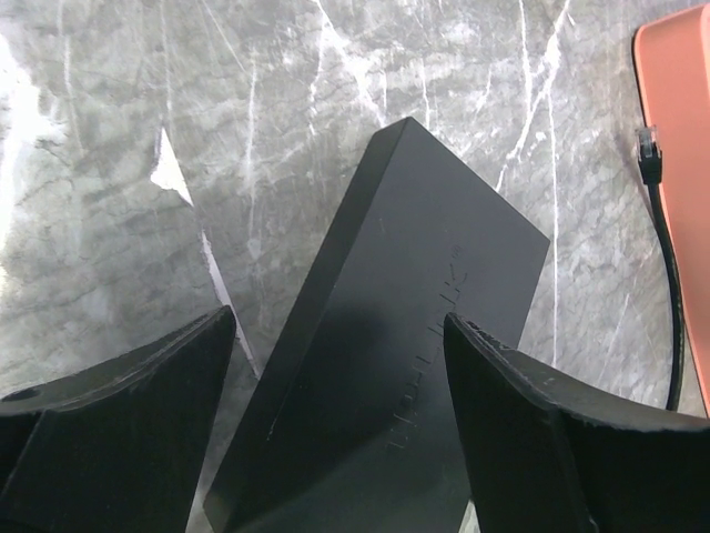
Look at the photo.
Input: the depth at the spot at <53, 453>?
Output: Close to 0.063 meters.
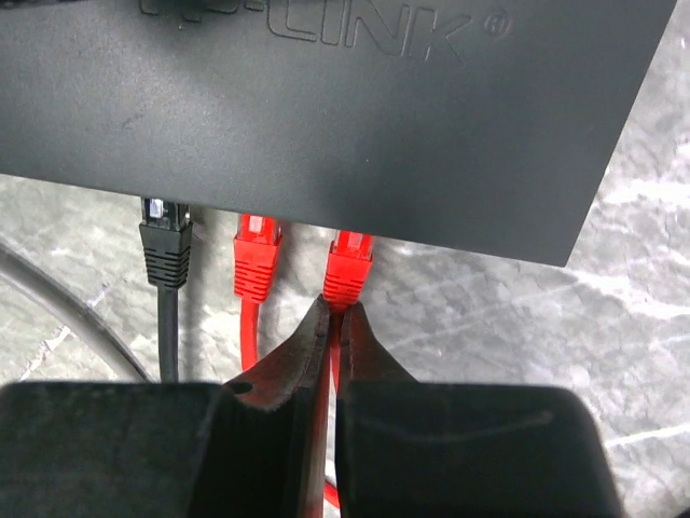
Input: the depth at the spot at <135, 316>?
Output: Close to 0.161 meters.
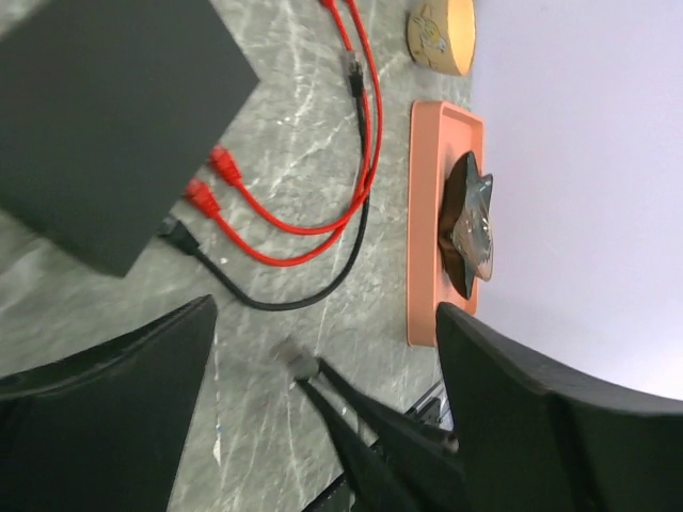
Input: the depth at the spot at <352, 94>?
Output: Close to 0.417 meters.
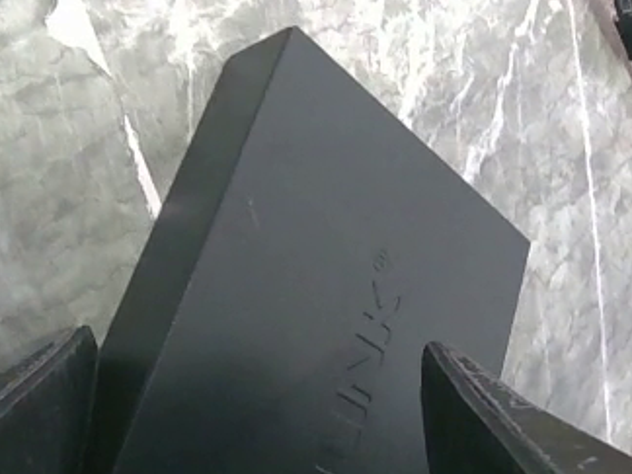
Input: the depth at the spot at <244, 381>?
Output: Close to 0.146 meters.
